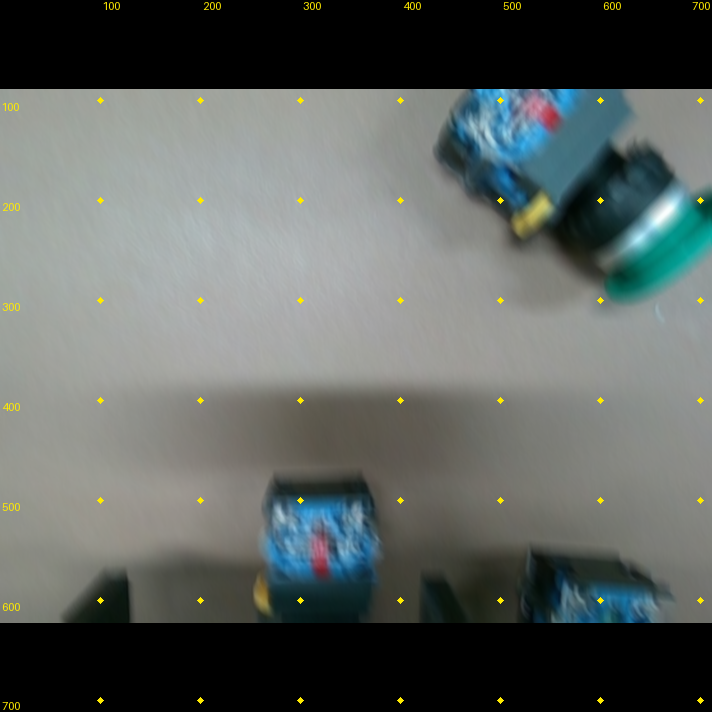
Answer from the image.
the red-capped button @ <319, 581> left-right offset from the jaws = Right: 1.4 cm
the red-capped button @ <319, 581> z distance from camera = 15.2 cm
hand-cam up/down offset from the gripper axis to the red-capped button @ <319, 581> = Up: 0.7 cm
